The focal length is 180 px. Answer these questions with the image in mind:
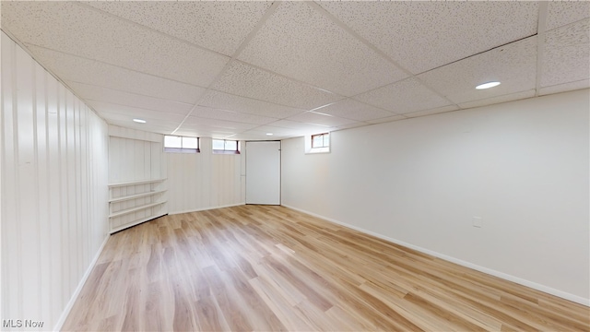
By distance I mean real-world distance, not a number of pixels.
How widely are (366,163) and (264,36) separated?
3.21 m

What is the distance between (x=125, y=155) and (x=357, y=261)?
509 cm

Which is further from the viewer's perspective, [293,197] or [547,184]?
[293,197]

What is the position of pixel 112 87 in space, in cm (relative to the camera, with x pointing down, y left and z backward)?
(-76, 176, -178)

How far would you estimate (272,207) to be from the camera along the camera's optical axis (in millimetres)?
5762

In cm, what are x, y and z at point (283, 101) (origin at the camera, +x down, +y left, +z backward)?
(-78, 14, -225)

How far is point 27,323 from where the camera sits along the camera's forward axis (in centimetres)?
117

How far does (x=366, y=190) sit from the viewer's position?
3773 mm

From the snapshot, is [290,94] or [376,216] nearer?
[290,94]

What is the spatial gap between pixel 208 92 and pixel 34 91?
1.15 meters

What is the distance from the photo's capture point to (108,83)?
66.9 inches

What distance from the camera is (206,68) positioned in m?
1.45

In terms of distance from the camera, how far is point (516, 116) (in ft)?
7.23

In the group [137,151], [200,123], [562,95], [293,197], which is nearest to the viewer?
[562,95]

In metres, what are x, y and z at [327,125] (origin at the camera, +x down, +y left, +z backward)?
(-0.82, -0.67, -3.78)

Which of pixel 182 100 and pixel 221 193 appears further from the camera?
pixel 221 193

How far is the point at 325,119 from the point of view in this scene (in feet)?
10.5

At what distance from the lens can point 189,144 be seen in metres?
5.43

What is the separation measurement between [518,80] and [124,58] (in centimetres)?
324

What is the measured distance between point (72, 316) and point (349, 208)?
4036 millimetres

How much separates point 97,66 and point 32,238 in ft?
4.18

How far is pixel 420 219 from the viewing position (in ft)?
9.89

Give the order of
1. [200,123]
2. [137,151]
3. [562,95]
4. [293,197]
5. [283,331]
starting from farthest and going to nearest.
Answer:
[293,197] → [137,151] → [200,123] → [562,95] → [283,331]
